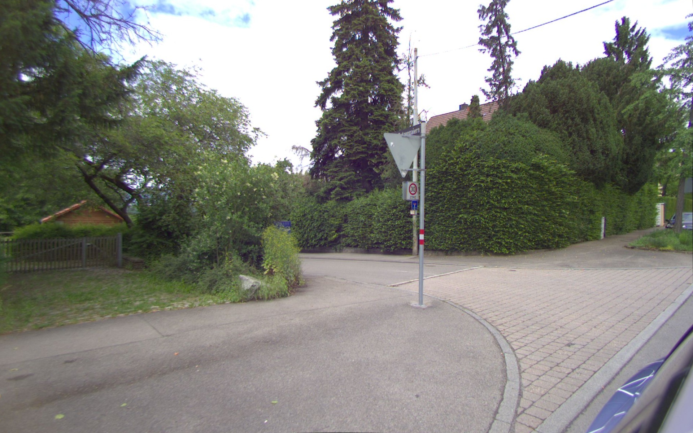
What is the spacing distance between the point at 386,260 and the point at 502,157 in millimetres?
6359

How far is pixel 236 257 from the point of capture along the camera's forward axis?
24.3ft

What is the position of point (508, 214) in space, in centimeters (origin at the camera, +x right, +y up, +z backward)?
(670, -10, -1443)

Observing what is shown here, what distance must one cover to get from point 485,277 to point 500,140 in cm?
708

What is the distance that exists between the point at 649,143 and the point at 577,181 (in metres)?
8.01

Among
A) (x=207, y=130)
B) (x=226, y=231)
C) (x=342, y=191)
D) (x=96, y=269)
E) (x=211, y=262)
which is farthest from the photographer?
(x=342, y=191)

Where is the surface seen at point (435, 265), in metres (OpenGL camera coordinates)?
(3.49, -1.88, -13.32)

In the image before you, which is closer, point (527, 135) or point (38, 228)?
point (527, 135)

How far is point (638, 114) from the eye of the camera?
19.2 m

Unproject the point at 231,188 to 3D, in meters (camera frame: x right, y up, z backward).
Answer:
(-2.53, 0.52, -8.23)

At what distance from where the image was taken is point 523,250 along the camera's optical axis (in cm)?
1460

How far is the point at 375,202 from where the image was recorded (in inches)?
758

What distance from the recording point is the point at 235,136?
15823 millimetres

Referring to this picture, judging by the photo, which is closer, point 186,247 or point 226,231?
point 226,231

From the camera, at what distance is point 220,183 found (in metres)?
8.06

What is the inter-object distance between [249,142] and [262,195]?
8925 mm

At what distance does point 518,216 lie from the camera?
47.3 ft

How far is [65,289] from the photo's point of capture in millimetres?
8439

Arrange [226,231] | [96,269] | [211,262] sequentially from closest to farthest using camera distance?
[226,231] → [211,262] → [96,269]

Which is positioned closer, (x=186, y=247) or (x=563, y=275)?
(x=186, y=247)

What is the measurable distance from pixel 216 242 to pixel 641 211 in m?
27.1

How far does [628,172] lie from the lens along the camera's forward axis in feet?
64.4

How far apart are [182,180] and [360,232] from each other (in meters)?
11.3
